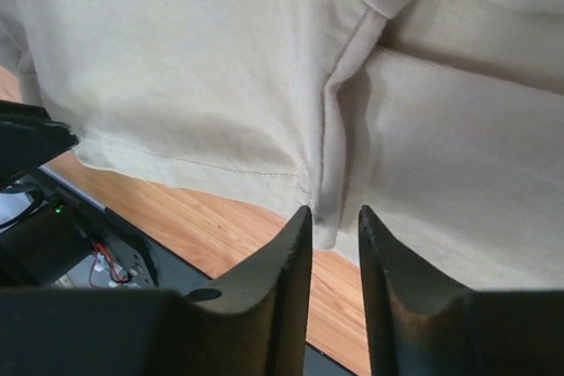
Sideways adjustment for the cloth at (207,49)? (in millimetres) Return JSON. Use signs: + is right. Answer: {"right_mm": -46}
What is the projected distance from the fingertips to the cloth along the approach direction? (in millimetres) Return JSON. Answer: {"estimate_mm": 47}
